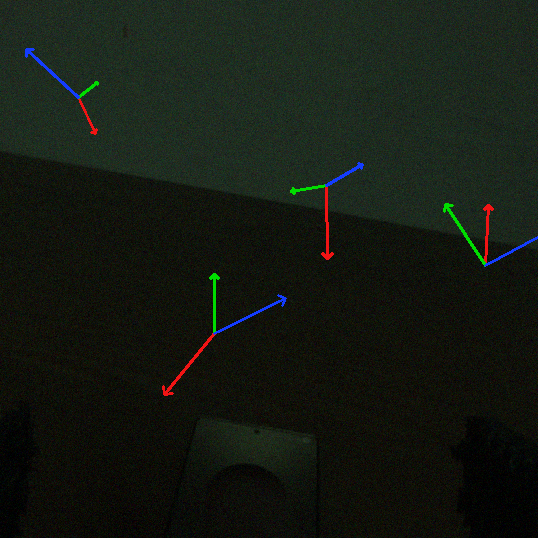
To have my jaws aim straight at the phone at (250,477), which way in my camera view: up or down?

Down.

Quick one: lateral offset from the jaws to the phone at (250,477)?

Left 0.4 cm.

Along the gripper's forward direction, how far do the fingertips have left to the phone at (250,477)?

12.8 cm.

